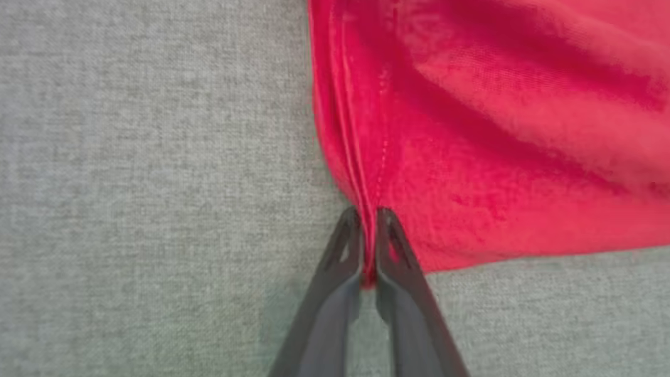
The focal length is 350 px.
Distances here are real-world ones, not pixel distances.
Pixel column 295, row 221 and pixel column 233, row 6 sit about 2.8 inches from each other.
Pixel column 82, row 198 and pixel column 471, row 290 sit about 4.5 inches from each other.
Pixel column 646, row 62 and pixel column 451, row 15 sit about 3.1 inches from each other.
The camera is separated from pixel column 82, row 198 by 3.8 inches.
Relative to the camera, pixel column 471, row 290 sits at a depth of 4.2 inches.
